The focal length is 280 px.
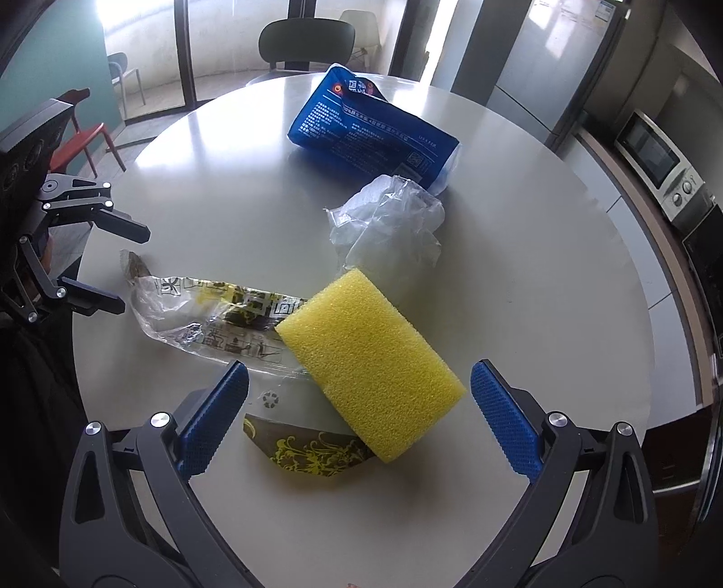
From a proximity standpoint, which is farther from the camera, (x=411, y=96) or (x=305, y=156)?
(x=411, y=96)

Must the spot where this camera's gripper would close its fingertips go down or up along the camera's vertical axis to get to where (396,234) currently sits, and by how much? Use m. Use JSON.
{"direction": "up", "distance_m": 0.070}

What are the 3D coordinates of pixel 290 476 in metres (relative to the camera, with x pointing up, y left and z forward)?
(-0.110, 0.040, 0.130)

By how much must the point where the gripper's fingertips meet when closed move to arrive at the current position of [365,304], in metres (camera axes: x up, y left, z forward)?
(0.027, -0.002, 0.016)

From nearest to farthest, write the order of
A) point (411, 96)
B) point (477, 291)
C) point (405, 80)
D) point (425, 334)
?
point (425, 334)
point (477, 291)
point (411, 96)
point (405, 80)

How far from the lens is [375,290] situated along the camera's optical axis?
15.0 centimetres

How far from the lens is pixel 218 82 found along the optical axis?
6.380ft

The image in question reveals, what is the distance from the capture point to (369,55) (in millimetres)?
1871

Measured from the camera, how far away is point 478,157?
33.8 centimetres

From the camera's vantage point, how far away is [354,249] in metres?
0.176

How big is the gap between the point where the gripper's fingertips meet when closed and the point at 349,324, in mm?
22

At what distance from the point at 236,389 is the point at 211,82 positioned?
3.173 metres

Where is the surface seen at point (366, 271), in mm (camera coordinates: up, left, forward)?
(10, -5, 180)

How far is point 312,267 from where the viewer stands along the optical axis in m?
0.203

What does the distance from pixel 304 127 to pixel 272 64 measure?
1.378 metres

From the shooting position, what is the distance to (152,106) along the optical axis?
159.8 centimetres

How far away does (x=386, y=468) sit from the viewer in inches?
5.56

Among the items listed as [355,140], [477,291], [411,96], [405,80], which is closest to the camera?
[477,291]

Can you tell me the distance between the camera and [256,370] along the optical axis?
159 mm

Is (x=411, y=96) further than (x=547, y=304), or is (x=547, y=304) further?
(x=411, y=96)

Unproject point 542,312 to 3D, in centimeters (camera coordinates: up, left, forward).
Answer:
(-2.5, -17.1, 21.9)

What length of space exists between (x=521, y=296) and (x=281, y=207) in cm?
22.9

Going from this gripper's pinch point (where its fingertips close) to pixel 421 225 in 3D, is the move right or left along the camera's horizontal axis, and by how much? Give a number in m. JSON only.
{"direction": "right", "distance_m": 0.042}

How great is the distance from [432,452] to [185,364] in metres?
0.169

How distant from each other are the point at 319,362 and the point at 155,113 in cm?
264.5

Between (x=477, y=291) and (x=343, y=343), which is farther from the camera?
(x=477, y=291)

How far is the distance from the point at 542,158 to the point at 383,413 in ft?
1.769
